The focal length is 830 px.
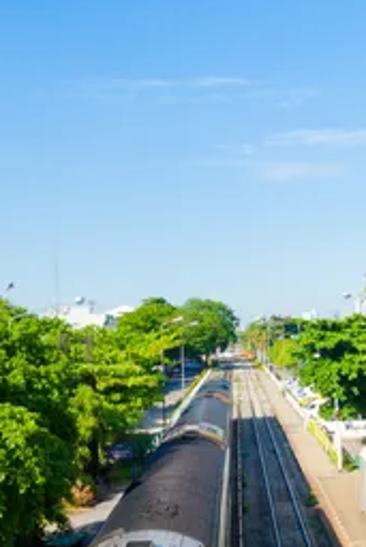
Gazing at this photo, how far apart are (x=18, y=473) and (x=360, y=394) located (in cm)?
2970

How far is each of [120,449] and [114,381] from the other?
9.27 m

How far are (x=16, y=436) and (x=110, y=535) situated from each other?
660 cm

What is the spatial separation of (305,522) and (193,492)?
1405 cm

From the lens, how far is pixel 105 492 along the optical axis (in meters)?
37.3

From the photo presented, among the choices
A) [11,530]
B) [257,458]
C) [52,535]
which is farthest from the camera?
[257,458]

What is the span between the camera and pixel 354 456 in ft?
133

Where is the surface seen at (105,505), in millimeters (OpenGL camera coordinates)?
(-3172, -9632, -34185)

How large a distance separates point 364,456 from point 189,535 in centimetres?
1509

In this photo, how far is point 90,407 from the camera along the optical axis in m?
35.7

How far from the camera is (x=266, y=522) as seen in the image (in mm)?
30223

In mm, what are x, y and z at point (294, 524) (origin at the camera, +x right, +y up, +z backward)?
(4048, -9185, -29571)

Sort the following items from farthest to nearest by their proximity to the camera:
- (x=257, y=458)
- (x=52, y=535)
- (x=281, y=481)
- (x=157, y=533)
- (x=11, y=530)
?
1. (x=257, y=458)
2. (x=281, y=481)
3. (x=52, y=535)
4. (x=11, y=530)
5. (x=157, y=533)

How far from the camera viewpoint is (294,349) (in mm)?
50870

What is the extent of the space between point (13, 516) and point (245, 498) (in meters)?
15.8

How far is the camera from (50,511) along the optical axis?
873 inches

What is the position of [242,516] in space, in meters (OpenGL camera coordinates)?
(2.29, -9.34, -31.31)

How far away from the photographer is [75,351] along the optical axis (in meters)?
36.5

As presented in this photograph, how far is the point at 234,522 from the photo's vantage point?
30.3m

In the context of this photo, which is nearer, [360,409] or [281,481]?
[281,481]

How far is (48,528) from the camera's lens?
2962 centimetres

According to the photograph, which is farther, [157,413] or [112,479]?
[157,413]

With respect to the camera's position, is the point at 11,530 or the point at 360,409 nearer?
the point at 11,530
